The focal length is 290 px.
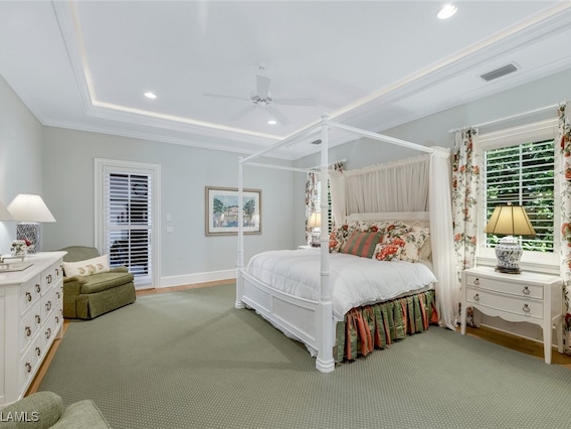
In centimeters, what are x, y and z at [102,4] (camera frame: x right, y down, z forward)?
(-138, -158, 221)

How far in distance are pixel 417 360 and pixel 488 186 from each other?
2158mm

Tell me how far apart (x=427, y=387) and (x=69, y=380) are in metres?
2.81

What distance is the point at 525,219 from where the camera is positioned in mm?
2703

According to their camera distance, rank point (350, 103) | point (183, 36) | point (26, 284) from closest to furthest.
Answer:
1. point (26, 284)
2. point (183, 36)
3. point (350, 103)

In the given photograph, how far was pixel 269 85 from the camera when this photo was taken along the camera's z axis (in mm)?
3241

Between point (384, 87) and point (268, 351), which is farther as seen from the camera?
point (384, 87)

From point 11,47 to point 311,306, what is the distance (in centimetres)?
353

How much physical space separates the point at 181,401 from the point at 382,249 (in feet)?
8.39

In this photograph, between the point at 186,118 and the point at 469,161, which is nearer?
the point at 469,161

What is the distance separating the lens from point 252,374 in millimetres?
2426

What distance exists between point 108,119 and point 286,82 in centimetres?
284

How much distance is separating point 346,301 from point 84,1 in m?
3.14

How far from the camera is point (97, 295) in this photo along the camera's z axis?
12.4 ft

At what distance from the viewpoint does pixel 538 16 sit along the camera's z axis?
229cm

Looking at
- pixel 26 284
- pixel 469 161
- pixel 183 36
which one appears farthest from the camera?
pixel 469 161

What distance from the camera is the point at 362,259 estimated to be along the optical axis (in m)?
3.53

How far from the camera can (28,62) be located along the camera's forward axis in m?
2.87

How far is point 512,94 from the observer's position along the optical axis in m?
3.10

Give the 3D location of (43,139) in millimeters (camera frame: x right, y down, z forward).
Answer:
(-3631, -1125, 4435)

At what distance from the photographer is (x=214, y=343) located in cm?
300

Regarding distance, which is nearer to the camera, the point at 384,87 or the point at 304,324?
the point at 304,324

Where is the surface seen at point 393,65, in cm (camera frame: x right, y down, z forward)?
(114, -156, 302)
